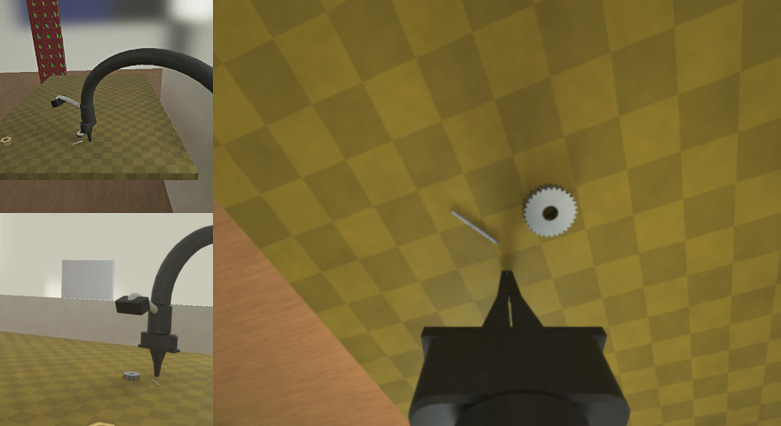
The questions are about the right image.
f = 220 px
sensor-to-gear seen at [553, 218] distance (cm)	13.7
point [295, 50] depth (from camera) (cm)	11.2
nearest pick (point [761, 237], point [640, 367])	point [761, 237]
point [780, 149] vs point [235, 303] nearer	point [780, 149]
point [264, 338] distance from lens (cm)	128.8
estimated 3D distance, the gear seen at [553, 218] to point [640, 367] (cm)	18.3
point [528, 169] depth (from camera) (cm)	13.4
